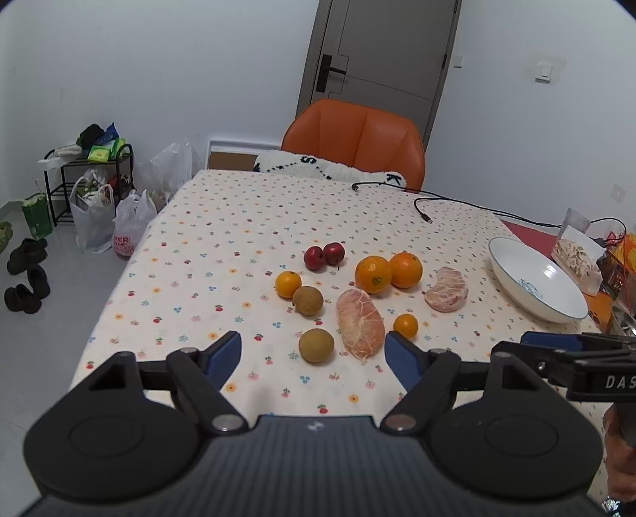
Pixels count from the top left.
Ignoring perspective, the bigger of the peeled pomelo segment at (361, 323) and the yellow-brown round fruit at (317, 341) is the peeled pomelo segment.
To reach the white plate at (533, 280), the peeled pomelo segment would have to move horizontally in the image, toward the right.
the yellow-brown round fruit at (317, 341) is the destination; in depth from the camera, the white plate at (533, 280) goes closer
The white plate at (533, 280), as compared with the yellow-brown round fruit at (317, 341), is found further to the right in the image.
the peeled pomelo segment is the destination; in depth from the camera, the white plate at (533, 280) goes closer
